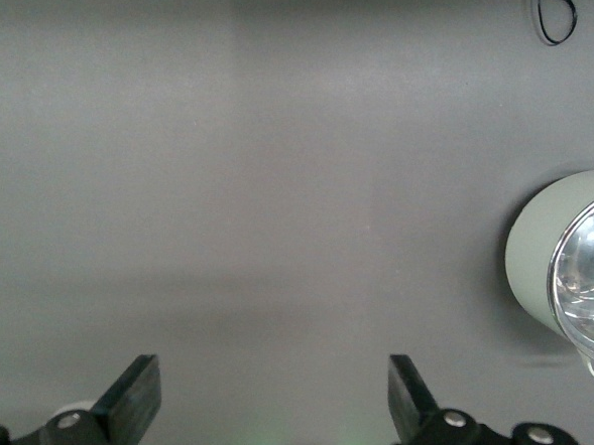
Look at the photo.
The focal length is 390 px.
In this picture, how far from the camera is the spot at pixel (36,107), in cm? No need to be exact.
60cm
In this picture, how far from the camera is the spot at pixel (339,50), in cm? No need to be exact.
56cm
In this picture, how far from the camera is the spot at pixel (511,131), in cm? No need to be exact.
57cm
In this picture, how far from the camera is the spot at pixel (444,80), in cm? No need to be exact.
57cm
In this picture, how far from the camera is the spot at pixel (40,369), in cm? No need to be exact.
68cm
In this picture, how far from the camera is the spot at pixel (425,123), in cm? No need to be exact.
58cm
